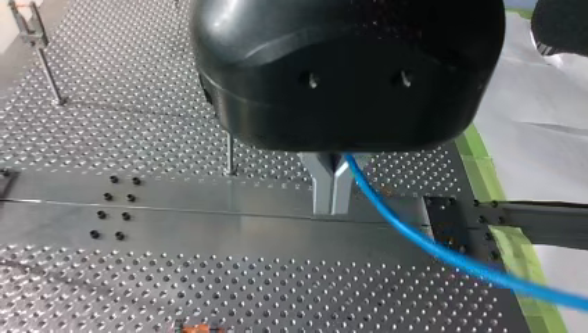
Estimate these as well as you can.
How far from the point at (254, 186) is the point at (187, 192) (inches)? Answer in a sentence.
The distance of the point at (187, 192) from the point at (254, 186) is about 3.7 inches.
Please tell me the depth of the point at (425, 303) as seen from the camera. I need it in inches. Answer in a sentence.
Relative to the camera, the point at (425, 303) sits at a depth of 20.6 inches.
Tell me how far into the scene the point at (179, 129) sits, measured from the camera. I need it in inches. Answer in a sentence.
The distance between the lens and the point at (179, 129) is 26.3 inches.
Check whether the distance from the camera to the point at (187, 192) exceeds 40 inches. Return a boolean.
False
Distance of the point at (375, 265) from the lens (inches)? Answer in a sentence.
The distance from the camera to the point at (375, 265) is 21.7 inches.
